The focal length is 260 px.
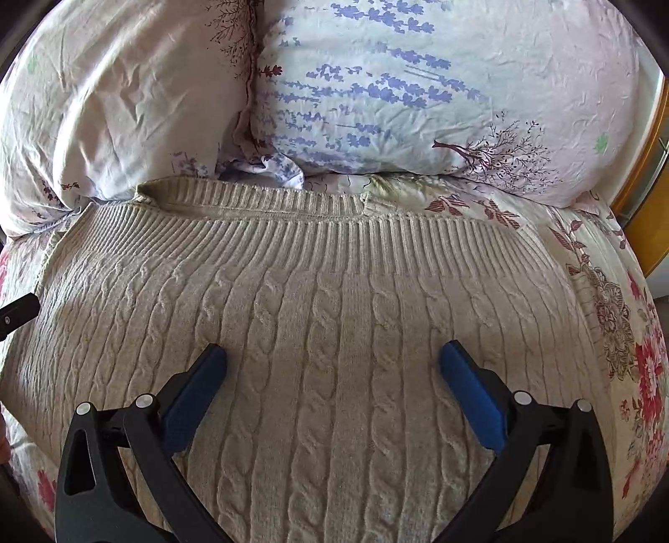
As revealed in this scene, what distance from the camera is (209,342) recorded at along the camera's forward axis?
109mm

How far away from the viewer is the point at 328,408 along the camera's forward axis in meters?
0.09

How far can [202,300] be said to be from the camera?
0.402ft

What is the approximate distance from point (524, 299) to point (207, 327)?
0.18m

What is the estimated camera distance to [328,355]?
110mm

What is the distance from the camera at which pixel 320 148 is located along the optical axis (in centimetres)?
19.1

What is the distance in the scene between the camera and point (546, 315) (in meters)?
0.12

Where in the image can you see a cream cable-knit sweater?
(334,334)

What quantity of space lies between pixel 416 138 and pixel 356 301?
0.14 metres

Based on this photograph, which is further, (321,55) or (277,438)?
(321,55)

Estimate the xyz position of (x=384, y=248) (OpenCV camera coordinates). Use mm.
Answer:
(31, -14, 160)

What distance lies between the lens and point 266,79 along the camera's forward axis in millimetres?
157

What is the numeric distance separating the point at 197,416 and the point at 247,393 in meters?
0.03

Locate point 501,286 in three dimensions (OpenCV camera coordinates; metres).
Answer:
(0.107, 0.010, 0.139)

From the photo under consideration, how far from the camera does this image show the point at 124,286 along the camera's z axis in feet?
0.40

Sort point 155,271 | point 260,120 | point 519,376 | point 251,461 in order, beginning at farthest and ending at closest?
point 260,120, point 155,271, point 519,376, point 251,461

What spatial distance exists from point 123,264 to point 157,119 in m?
0.11

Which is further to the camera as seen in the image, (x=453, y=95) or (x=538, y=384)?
(x=453, y=95)
